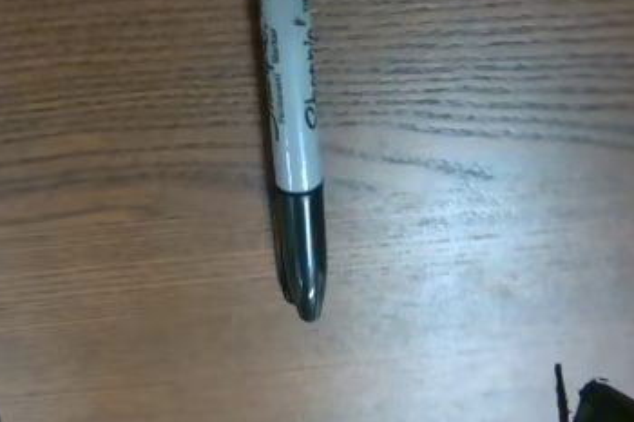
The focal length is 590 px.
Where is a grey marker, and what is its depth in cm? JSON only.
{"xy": [292, 232], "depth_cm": 16.3}
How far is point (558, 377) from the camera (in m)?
0.23
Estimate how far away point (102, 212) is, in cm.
16.7
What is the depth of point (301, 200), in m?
0.16
